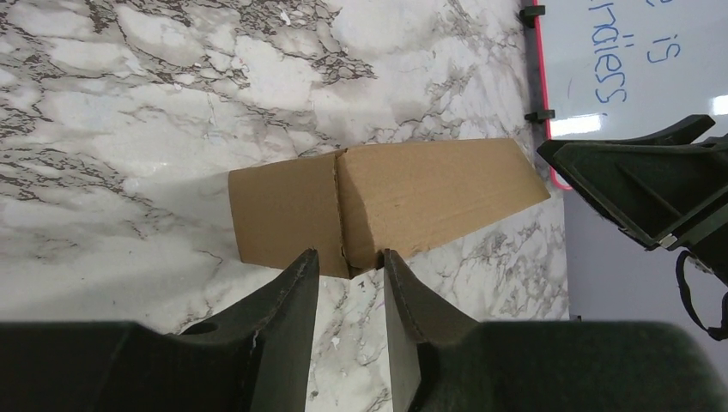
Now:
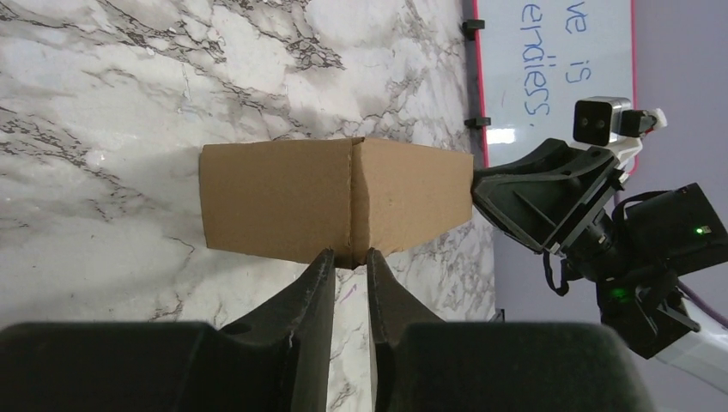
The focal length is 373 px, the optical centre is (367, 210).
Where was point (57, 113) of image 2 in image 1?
[98, 150]
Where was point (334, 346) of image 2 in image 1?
[369, 351]
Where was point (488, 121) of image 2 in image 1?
[552, 113]
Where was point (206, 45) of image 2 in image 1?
[230, 73]
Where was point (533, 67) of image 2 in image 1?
[605, 50]
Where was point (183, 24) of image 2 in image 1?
[207, 58]
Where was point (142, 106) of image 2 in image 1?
[171, 135]
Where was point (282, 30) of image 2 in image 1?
[307, 49]
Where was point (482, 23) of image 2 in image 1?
[542, 9]
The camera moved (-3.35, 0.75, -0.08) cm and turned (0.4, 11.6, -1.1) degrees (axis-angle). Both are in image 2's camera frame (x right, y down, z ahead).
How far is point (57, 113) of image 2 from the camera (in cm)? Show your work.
In image 1: (98, 150)
Lens distortion: small
Corrected for the turn = (98, 150) rotated by (-0.4, -11.6, 1.1) degrees = (-37, 134)
Disparity in x = -37 − 57 = -94 px
Pixels from centre = -37 − 367 = -404 px
Depth = (focal length × move right − pixels from centre × move ahead) ÷ disparity = (373 × (-3.35) − (-404) × (-0.08)) ÷ (-94) = (-1249.55 − 32.32) ÷ (-94) = -1281.87 ÷ (-94) = 13.6 cm
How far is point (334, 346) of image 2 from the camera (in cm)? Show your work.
In image 1: (369, 351)
Lens distortion: small
Corrected for the turn = (369, 351) rotated by (-0.4, -11.6, 1.1) degrees = (290, 356)
Disparity in x = 290 − 334 = -44 px
Pixels from centre = 290 − 367 = -77 px
Depth = (focal length × move right − pixels from centre × move ahead) ÷ disparity = (373 × (-3.35) − (-77) × (-0.08)) ÷ (-44) = (-1249.55 − 6.16) ÷ (-44) = -1255.71 ÷ (-44) = 28.5 cm
